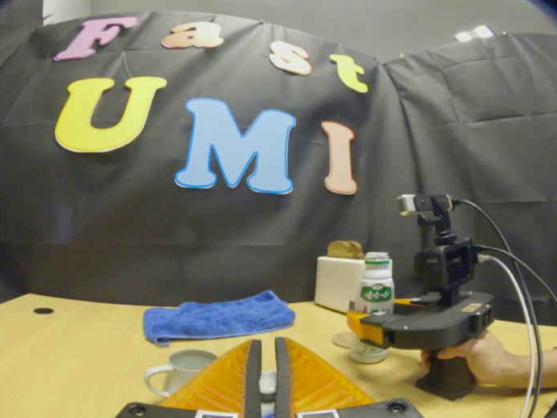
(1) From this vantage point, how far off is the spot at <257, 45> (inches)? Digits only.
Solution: 34.2
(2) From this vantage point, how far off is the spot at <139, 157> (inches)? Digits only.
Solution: 25.5
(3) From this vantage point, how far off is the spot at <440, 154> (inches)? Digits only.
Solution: 33.9
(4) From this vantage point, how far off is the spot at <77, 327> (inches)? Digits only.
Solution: 14.8
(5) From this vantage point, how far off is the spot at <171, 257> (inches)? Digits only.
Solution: 25.9
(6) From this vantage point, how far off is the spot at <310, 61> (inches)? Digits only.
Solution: 37.4
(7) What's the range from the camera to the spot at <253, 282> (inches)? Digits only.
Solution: 28.7
